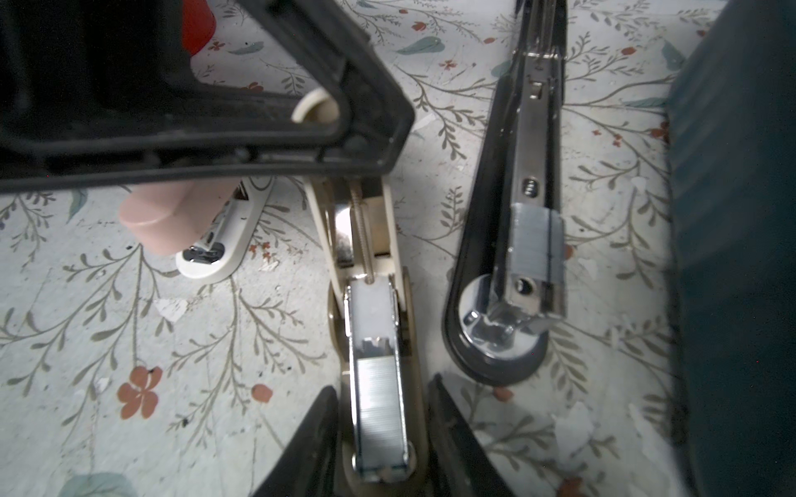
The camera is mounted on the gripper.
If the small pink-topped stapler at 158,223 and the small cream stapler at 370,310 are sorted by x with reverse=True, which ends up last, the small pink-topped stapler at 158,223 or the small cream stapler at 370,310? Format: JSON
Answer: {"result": "the small pink-topped stapler"}
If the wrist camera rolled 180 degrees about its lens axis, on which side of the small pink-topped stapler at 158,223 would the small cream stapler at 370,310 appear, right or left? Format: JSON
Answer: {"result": "left"}
